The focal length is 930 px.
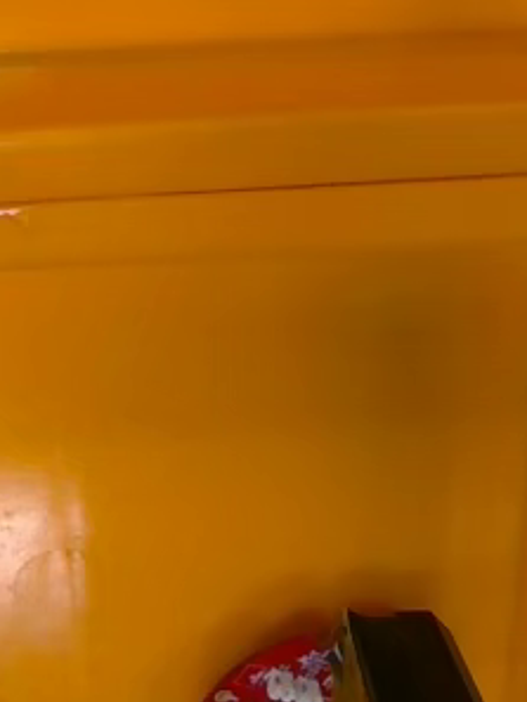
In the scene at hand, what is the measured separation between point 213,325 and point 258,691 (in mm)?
126

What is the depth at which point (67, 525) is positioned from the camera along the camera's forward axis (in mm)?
298

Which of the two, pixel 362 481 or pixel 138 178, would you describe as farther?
pixel 362 481

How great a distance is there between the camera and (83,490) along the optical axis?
293mm

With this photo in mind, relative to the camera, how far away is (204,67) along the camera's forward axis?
0.221 m

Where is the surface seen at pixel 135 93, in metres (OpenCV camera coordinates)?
(-0.028, -0.057, 0.201)

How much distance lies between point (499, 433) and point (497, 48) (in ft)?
0.408

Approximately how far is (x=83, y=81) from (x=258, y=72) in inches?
1.64

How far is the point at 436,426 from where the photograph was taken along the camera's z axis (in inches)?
11.91

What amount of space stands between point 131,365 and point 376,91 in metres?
0.116

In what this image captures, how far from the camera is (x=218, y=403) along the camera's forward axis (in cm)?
28.6

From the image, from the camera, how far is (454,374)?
295 mm

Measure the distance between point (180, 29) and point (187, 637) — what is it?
200mm

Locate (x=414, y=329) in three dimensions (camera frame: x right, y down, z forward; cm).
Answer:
(4.4, -0.7, 28.5)

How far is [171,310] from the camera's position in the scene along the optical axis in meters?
0.269

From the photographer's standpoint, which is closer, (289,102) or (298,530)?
(289,102)

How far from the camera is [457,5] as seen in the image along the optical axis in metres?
0.243

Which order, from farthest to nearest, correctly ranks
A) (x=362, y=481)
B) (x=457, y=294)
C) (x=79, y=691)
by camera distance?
1. (x=79, y=691)
2. (x=362, y=481)
3. (x=457, y=294)

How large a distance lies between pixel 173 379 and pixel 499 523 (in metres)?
0.120

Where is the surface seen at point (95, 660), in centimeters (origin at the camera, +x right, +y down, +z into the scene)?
(-5.7, 10.3, 32.5)

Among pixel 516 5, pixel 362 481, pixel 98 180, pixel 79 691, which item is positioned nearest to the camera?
pixel 98 180

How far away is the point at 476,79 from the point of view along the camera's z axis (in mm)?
208
